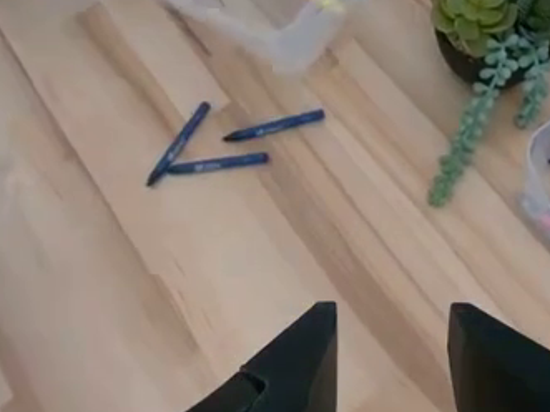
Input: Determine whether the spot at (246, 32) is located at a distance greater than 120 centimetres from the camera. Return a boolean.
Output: False
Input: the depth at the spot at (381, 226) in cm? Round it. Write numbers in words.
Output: Forty-two centimetres.
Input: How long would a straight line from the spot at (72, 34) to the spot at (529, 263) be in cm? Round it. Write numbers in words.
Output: Forty-six centimetres.
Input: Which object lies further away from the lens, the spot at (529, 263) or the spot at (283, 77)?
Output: The spot at (283, 77).
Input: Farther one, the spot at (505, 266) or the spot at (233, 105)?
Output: The spot at (233, 105).
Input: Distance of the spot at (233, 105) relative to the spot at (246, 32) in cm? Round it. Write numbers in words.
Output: Seven centimetres.
